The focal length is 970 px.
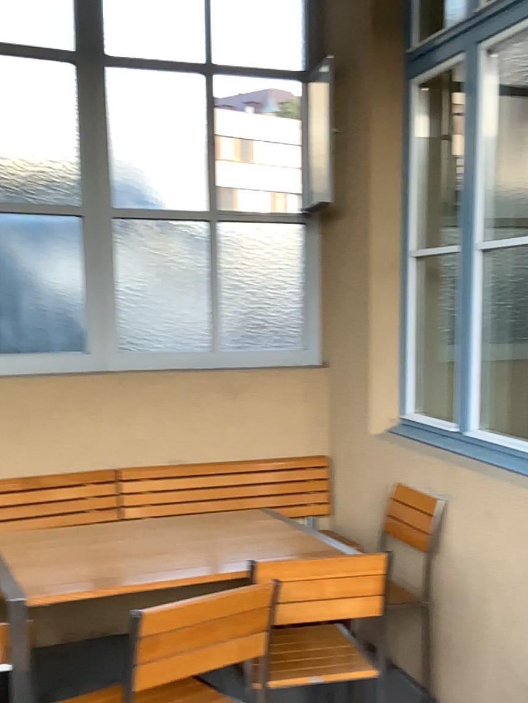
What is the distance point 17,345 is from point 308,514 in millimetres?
1635

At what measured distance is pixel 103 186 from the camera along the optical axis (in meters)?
4.75

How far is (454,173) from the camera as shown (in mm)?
4427

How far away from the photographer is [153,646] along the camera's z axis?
2.40 metres

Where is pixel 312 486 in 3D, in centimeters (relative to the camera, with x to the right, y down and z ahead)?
(25, 69, 490)

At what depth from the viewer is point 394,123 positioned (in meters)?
4.39

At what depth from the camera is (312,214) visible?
493 cm

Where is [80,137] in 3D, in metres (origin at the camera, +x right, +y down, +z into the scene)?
(-0.86, -1.00, 4.70)

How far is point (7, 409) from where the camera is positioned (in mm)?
4474

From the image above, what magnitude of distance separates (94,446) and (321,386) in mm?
1186

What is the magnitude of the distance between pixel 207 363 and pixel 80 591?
210 cm

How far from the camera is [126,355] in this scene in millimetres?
4834

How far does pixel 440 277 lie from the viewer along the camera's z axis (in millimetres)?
4537

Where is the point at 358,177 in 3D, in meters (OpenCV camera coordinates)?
(0.44, -0.81, 4.56)

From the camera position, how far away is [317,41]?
4791 millimetres
